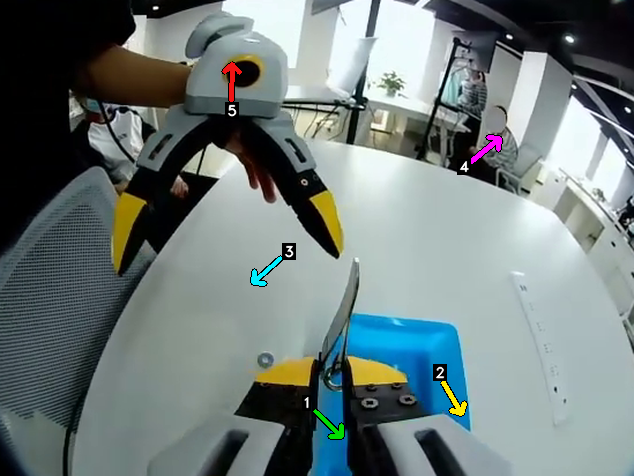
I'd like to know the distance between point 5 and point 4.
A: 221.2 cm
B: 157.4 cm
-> A
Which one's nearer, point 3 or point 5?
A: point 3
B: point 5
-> B
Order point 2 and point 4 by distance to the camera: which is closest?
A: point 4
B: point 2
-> B
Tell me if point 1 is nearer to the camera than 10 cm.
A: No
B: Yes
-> A
